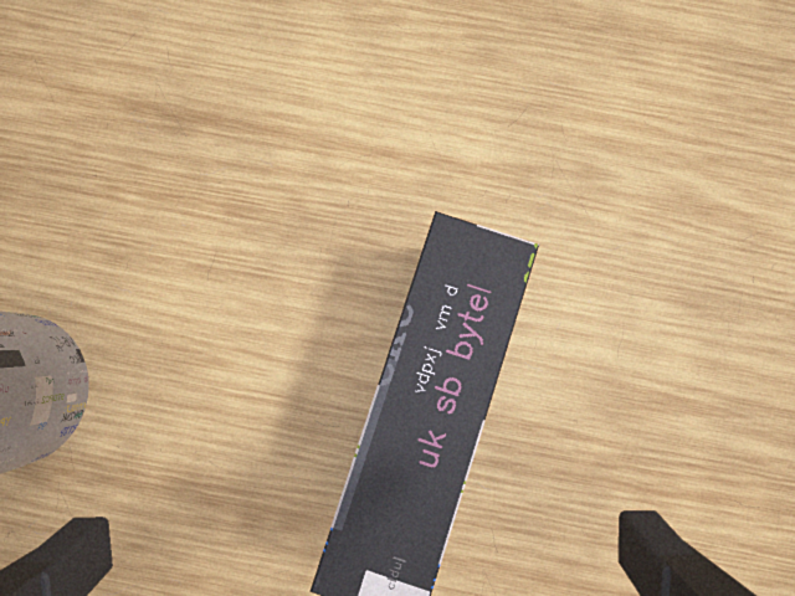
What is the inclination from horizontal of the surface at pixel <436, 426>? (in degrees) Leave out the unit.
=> 0
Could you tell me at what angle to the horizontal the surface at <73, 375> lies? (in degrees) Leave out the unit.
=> 89
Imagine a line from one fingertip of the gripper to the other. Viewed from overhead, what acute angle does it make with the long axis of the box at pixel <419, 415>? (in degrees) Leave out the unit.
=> 71
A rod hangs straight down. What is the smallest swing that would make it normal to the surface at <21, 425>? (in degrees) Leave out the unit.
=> 90
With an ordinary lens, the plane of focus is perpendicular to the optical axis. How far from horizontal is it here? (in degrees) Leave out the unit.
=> 5
